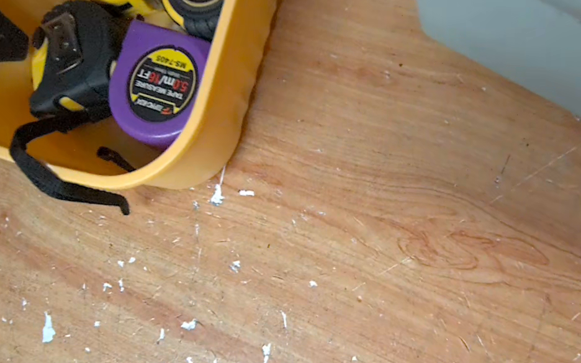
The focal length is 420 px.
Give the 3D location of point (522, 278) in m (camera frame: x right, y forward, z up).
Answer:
(0.128, 0.208, -0.049)

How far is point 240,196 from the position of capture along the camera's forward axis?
10.70 inches

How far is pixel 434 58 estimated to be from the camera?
25.1cm

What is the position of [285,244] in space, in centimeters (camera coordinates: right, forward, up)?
(-0.1, 25.6, -3.6)

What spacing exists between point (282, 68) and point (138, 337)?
0.184 meters

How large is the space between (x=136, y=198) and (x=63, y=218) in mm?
55

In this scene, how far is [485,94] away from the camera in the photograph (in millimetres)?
236

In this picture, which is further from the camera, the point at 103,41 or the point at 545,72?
the point at 103,41

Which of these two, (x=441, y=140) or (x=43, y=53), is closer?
(x=441, y=140)

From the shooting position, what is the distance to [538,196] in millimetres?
215

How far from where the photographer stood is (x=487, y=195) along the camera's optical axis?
0.224m

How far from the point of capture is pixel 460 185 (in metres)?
0.230

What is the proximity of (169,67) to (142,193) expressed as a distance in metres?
0.079

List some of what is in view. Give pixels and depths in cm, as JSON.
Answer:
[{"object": "tabletop", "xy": [417, 287], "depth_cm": 22.5}, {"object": "trailing black strap", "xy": [61, 190], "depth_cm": 24.1}]

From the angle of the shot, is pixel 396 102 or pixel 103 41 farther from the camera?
pixel 103 41

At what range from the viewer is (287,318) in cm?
24.6

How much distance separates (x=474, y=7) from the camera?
0.604 ft

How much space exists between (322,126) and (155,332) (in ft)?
0.525
